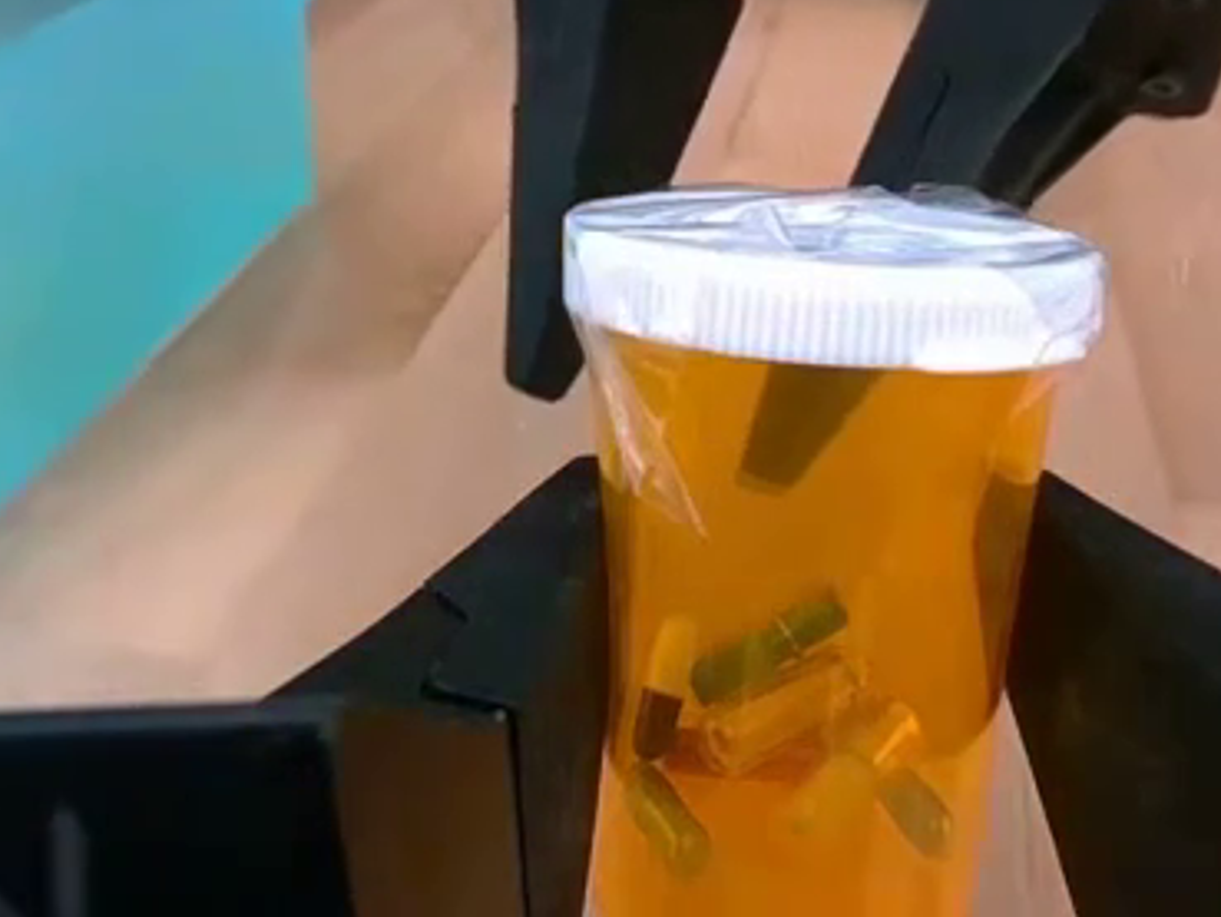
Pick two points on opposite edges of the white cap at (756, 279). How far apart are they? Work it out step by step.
Physical size ≈ 4.2 cm
Opposite edges: (567, 279), (1103, 279)
Apparent size = 1103 - 567 = 536 px
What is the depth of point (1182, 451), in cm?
19.8
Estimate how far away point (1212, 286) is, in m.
0.246
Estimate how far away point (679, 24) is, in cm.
15.2
